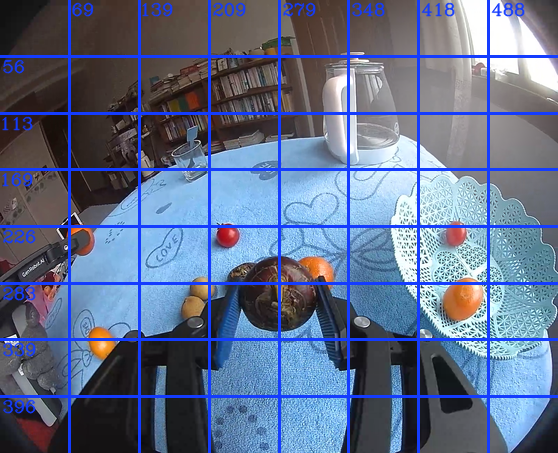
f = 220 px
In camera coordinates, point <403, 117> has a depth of 42.8 inches.
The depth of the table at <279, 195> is 12.6 inches.
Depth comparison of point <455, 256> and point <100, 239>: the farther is point <100, 239>.
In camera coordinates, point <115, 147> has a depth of 64.1 inches.
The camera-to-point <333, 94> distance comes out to 9.8 inches.
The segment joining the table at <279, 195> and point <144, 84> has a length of 110.5 inches.
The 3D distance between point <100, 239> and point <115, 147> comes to 78.7 inches.
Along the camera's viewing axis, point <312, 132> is 72.2 inches out.
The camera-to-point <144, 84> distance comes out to 71.5 inches.
